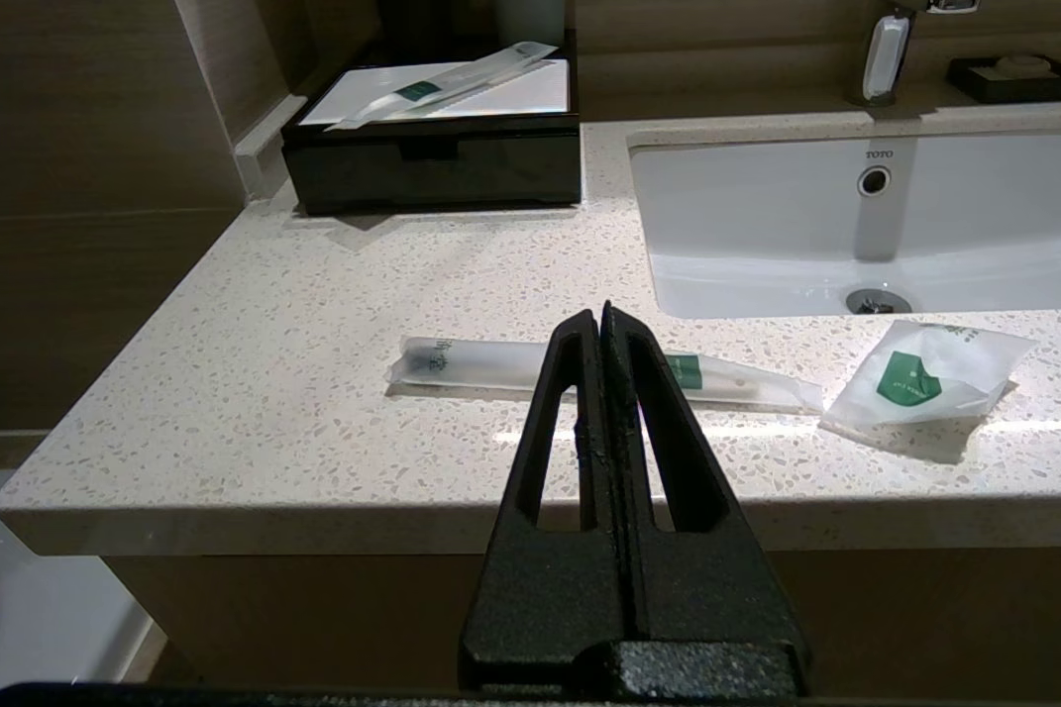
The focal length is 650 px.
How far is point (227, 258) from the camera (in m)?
0.450
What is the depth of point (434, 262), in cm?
43.1
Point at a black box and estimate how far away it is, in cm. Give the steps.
Pixel: (473, 161)
Endpoints: (282, 137), (578, 117)
Size in pixels = sqrt((578 - 282)^2 + (137 - 117)^2) = 297 px
True size ≈ 21.0 cm
Distance from the camera = focal length * true size / size in pixels = 650 * 21.0 / 297 = 46.0 cm
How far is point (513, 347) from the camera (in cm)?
33.7
